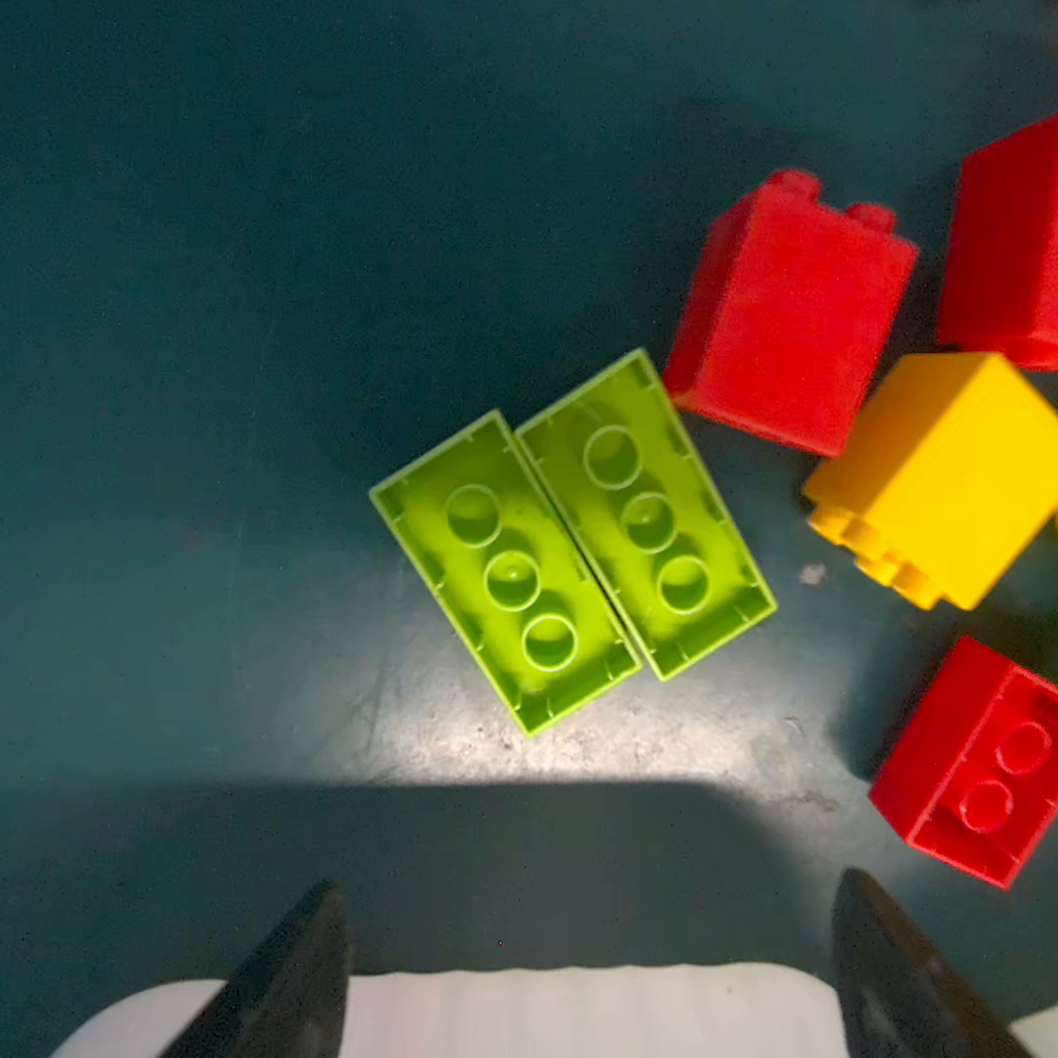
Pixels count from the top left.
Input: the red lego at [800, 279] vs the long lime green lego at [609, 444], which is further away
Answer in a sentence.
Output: Of the red lego at [800, 279] and the long lime green lego at [609, 444], the one with the larger depth is the long lime green lego.
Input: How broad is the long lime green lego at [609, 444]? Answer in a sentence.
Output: From the image, the width of the long lime green lego at [609, 444] is estimated at 0.032 m.
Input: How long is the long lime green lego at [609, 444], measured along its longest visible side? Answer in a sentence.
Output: The longest visible dimension of the long lime green lego at [609, 444] is 0.064 m.
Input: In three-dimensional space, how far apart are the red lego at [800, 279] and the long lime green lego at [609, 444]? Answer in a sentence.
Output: The actual distance between the red lego at [800, 279] and the long lime green lego at [609, 444] is close to 0.049 m.
